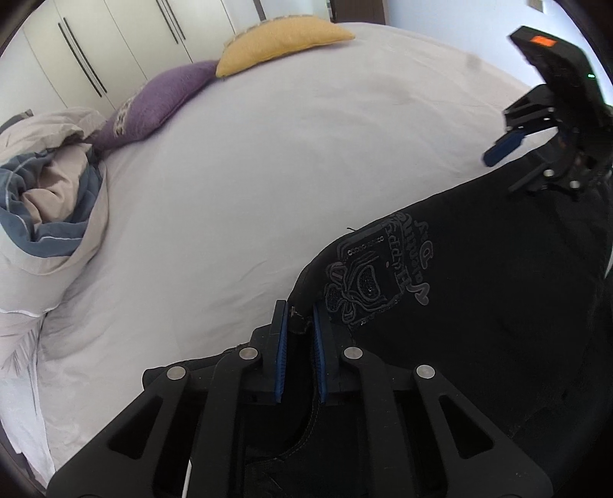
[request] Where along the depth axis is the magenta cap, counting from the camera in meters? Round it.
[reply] no magenta cap visible
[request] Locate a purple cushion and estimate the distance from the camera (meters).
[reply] x=153, y=103, 0.48m
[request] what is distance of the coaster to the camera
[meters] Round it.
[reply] coaster not found
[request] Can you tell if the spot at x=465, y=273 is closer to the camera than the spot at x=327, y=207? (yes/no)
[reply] yes
